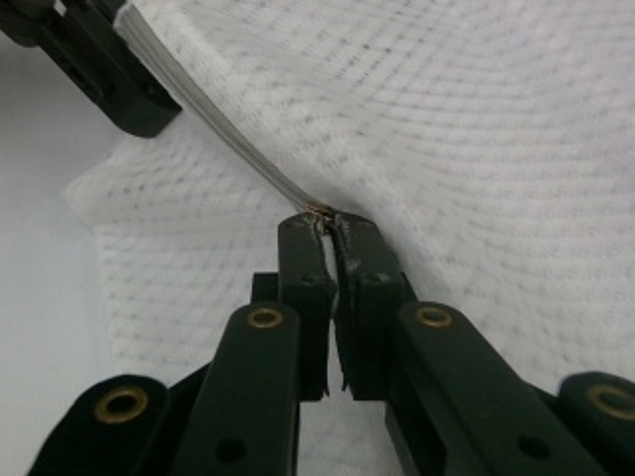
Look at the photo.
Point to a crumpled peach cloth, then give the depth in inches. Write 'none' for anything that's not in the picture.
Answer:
none
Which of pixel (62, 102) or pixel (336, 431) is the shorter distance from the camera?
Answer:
pixel (336, 431)
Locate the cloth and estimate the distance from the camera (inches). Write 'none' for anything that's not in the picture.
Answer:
(522, 119), 6 in
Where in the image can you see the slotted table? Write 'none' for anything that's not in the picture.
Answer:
none
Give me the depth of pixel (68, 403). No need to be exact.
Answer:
6 in
